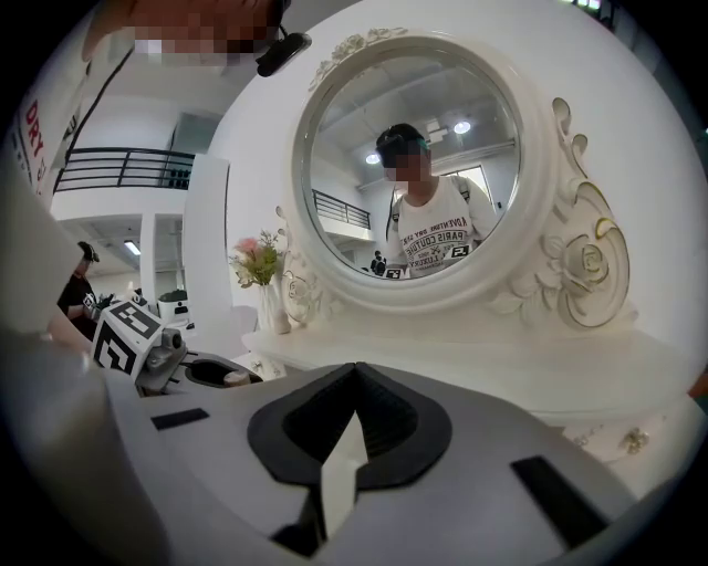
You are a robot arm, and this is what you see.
> Depth check: is pixel x=482, y=294 in front of pixel x=278, y=143 from the camera's point of view? (yes/no)
yes
> Which is farther from the spot the photo was taken from, pixel x=254, y=322 or pixel x=295, y=297?
pixel x=254, y=322
> Verify: pixel x=311, y=292 has smaller depth from the camera than pixel x=446, y=228. (yes/no)
no
> What's the as-the-crow-flies distance from pixel x=278, y=143 to pixel x=241, y=207 in cm?
39.2 cm
> Find the depth of pixel x=241, y=207. Answer in cm.
67.6 cm
> How far would I have to move to get from pixel x=446, y=228 to pixel x=295, y=297 in a straight line in cm?
34.4 cm
